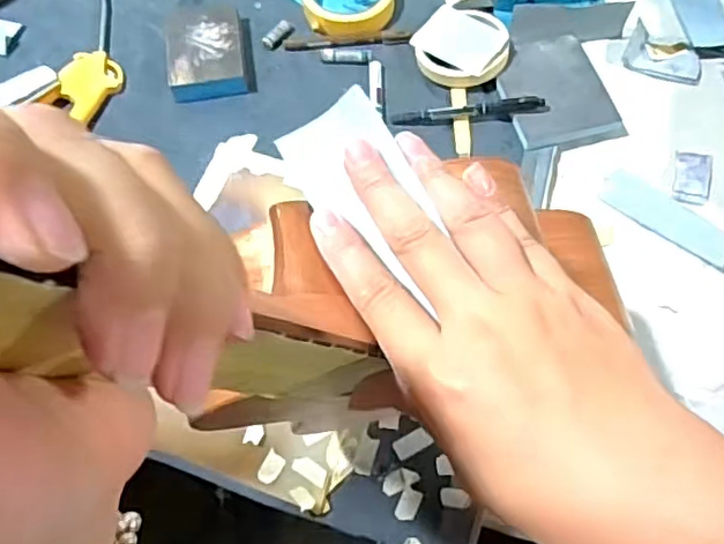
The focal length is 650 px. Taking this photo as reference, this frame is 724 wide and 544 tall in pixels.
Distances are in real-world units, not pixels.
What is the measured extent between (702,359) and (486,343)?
0.419m

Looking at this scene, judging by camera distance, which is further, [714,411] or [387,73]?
[387,73]

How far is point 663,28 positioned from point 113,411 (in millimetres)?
696

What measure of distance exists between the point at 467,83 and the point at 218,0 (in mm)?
279

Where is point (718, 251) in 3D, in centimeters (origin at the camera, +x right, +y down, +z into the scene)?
(31.8, -1.9, 55.7)

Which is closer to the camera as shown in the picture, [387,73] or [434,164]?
[434,164]

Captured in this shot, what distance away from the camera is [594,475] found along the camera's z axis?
17.5 centimetres

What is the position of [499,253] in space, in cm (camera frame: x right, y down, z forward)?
(4.6, -0.6, 21.4)

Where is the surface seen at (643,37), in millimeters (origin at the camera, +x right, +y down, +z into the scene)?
(292, -243, 647)

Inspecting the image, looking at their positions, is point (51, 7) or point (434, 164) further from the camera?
point (51, 7)

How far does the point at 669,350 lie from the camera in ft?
1.757

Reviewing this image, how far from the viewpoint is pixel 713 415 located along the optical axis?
50.9 cm

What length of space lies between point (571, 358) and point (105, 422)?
12.5cm

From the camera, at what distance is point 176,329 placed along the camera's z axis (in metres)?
0.118

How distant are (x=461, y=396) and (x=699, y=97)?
0.572 metres

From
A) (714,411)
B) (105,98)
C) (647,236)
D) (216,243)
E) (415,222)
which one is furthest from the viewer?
(105,98)

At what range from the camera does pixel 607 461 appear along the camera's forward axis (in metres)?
0.174

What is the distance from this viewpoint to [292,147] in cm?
25.6

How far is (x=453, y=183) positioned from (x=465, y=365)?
7.0 centimetres

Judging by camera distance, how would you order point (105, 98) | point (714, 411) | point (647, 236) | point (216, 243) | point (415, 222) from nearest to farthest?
point (216, 243) → point (415, 222) → point (714, 411) → point (647, 236) → point (105, 98)

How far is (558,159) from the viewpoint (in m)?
0.607

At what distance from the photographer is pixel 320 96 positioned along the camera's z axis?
641 millimetres

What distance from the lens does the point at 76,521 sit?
134 mm
